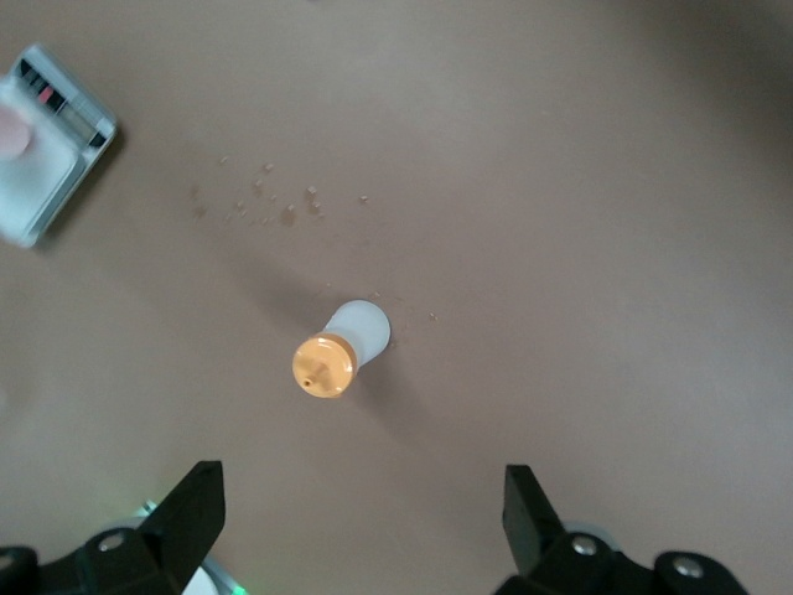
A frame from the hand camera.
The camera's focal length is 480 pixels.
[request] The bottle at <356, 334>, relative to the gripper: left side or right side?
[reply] left
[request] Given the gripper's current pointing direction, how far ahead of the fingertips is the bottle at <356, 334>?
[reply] 11.9 inches
